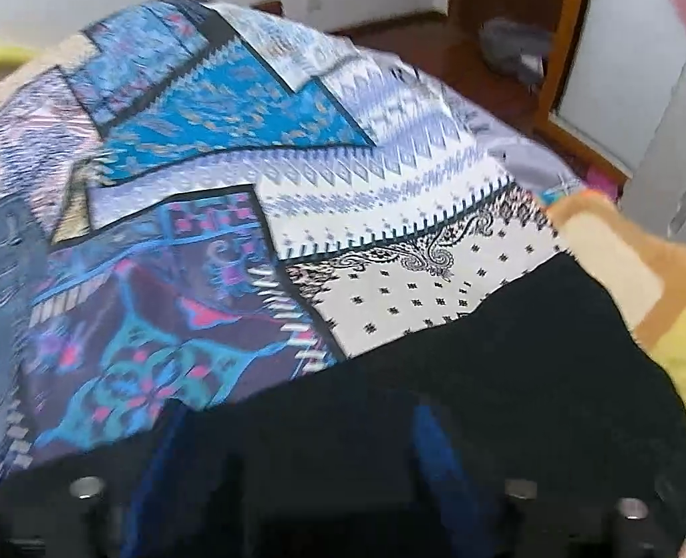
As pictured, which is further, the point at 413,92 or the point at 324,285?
the point at 413,92

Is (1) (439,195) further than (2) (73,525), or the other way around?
(1) (439,195)

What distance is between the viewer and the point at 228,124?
34.3 cm

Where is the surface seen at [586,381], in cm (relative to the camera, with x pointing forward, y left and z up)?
(21.0, -14.8, -5.8)

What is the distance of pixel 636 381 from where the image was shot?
0.726 feet

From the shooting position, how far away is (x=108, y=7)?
38.02 inches

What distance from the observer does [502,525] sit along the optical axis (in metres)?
0.060

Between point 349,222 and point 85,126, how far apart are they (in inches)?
16.10

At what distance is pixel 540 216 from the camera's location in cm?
32.0

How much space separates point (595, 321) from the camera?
0.829 feet

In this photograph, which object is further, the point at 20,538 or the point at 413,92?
the point at 413,92

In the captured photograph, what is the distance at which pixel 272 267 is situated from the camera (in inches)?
10.79

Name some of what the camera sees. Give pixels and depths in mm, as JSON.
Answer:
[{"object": "blue patchwork cover", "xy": [195, 137], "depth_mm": 324}]

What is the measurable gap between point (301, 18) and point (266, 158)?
5.207 feet

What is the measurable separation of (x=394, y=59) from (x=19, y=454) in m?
0.578

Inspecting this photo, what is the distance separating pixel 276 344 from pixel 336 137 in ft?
0.779

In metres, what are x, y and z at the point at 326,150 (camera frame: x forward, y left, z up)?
(0.362, 0.013, 0.118)

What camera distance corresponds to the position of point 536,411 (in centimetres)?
18.5
